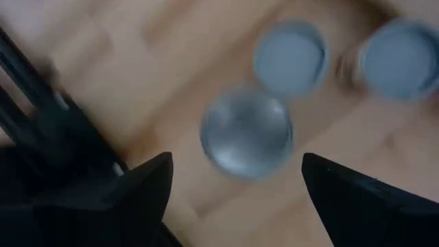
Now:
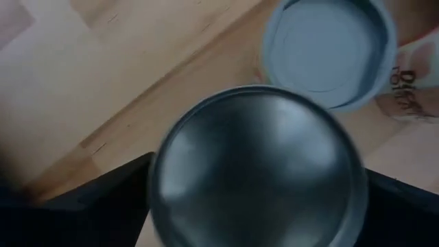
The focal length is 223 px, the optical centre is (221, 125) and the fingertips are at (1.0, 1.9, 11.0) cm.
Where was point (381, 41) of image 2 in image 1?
[322, 54]
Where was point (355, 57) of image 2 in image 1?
[308, 64]
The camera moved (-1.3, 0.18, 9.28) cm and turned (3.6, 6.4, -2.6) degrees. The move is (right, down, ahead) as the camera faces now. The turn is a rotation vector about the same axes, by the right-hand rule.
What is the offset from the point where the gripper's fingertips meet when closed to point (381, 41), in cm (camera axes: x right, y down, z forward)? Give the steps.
Match in image 1: (322, 54)
Lens distortion: small
Without the rotation = (322, 54) rotated by (-3.6, -6.4, 2.6) degrees = (294, 76)
Parallax in x = 294 - 381 = -87 px
Pixels from centre = 294 - 221 = 73 px
Depth = (focal length * move right - pixels from centre * move ahead) / parallax = (223 * (-1.3) - 73 * 9.28) / (-87) = (-289.9 - 677.44) / (-87) = -967.34 / (-87) = 11.1 cm
Right of the camera: about 8.1 cm
Down from the camera: about -4.3 cm
From the fingertips = (right, down, depth) - fingertips = (8.1, -4.3, 11.1) - (1.0, 1.9, 11.0) = (7.1, -6.2, 0.1) cm
Between the fingers? no
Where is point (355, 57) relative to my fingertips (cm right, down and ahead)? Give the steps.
Match in image 1: (308, 64)
Lens distortion: small
Without the rotation = (308, 64) rotated by (-3.6, -6.4, 2.6) degrees = (282, 84)
Parallax in x = 282 - 355 = -73 px
Pixels from centre = 282 - 221 = 61 px
Depth = (focal length * move right - pixels from centre * move ahead) / parallax = (223 * (-1.3) - 61 * 9.28) / (-73) = (-289.9 - 566.08) / (-73) = -855.98 / (-73) = 11.7 cm
Right of the camera = (x - centre x) * depth / focal length = (355 - 221) * 11.7 / 223 = 7.0 cm
Down from the camera = (y - centre y) * depth / focal length = (57 - 125) * 11.7 / 223 = -3.6 cm
From the fingertips = (right, down, depth) - fingertips = (7.0, -3.6, 11.7) - (1.0, 1.9, 11.0) = (6.0, -5.5, 0.7) cm
Between the fingers? no
